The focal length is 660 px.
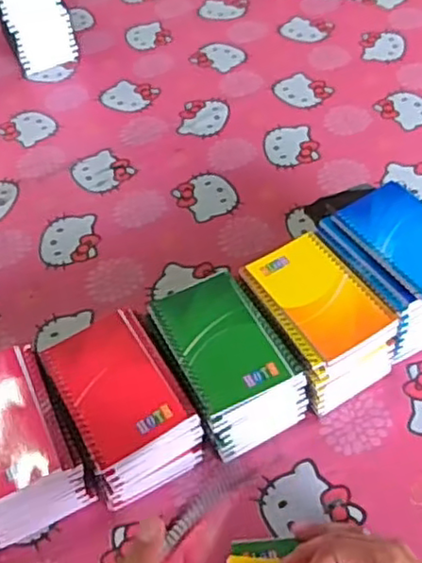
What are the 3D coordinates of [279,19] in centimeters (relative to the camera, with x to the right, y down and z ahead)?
(11.9, -45.3, 110.5)

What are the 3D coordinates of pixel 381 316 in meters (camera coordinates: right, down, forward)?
(0.156, 0.032, 0.606)

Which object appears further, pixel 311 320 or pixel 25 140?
pixel 25 140

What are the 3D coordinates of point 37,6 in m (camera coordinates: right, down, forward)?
(-0.267, -0.423, 0.984)

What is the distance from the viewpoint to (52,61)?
1054mm

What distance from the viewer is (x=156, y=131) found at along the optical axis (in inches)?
36.95

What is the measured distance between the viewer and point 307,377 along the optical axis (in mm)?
597

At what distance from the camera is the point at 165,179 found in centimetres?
87.3

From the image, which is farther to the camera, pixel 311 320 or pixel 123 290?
pixel 123 290

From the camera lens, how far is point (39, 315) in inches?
29.64

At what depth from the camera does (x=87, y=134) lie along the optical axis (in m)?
0.947

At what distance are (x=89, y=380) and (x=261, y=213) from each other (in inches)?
13.55

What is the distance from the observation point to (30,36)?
101.4 centimetres

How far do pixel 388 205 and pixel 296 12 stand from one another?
1.965 ft

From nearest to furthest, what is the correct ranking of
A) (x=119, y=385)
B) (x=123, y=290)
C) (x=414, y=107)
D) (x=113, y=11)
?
(x=119, y=385)
(x=123, y=290)
(x=414, y=107)
(x=113, y=11)

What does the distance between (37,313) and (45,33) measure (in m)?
0.510

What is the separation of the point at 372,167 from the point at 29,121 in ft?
1.670

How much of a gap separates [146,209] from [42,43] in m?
0.391

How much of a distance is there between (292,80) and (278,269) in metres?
0.449

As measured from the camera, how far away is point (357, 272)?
25.02 inches

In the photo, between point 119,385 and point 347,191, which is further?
point 347,191

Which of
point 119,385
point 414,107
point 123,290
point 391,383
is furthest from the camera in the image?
point 414,107

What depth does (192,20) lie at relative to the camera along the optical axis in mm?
1127
